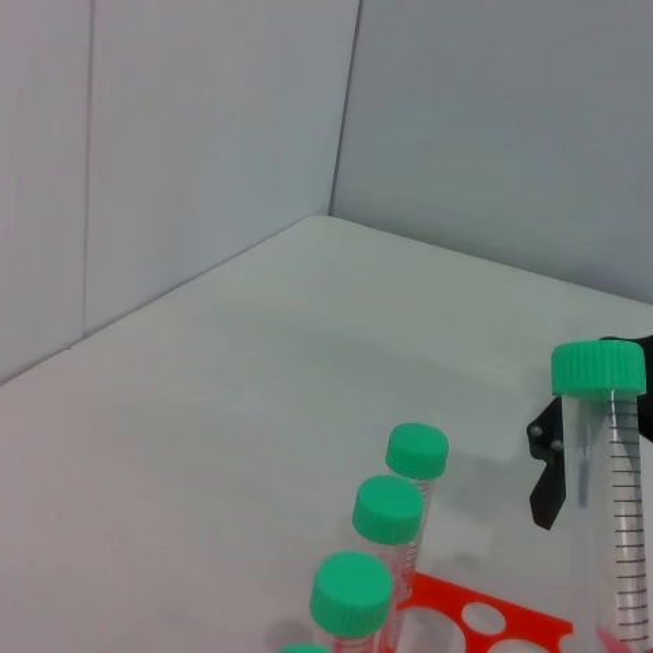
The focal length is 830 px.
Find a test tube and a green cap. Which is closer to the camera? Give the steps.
Test tube: pixel (419, 448), depth: about 27.8 cm
Green cap: pixel (353, 591), depth: about 21.2 cm
Compare the depths: 21.2 < 27.8
Closer: green cap
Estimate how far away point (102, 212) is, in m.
0.510
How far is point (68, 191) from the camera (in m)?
0.475
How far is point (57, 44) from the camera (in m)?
0.431
